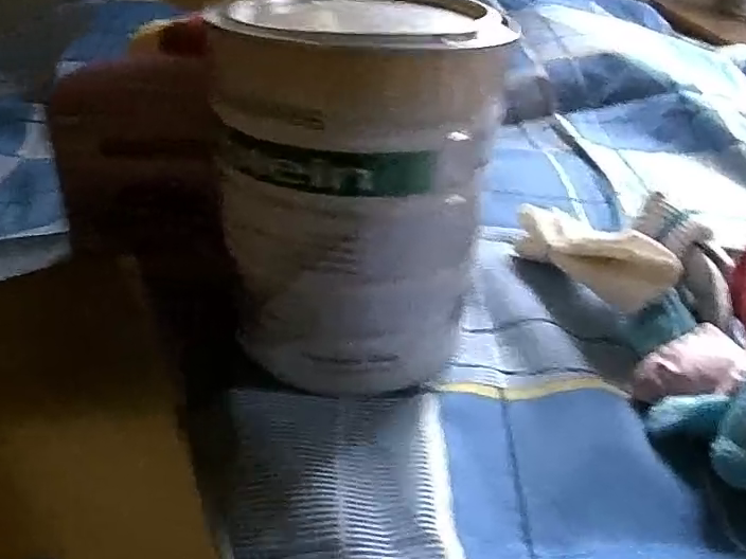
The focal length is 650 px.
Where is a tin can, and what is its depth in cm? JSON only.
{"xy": [358, 103], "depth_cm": 21.1}
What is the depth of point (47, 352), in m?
0.31
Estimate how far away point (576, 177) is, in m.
0.48
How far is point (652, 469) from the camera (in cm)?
27.0
